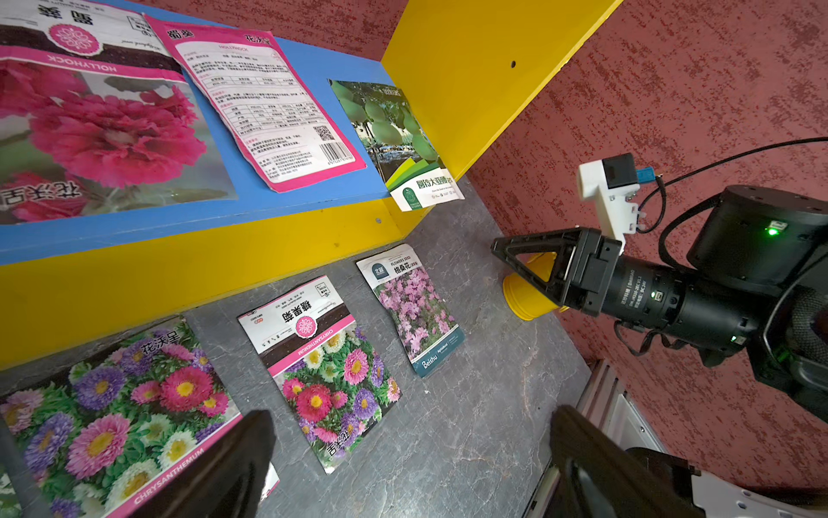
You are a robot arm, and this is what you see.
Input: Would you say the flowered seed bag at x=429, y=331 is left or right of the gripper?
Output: Right.
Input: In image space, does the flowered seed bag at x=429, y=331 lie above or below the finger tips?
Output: Above.
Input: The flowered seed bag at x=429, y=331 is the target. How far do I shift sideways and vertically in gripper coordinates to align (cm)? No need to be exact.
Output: 3 centimetres right; 19 centimetres down.
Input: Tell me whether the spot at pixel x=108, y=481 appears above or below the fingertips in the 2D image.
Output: Below.
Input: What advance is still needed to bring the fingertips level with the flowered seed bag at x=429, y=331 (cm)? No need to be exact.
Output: 27 centimetres.
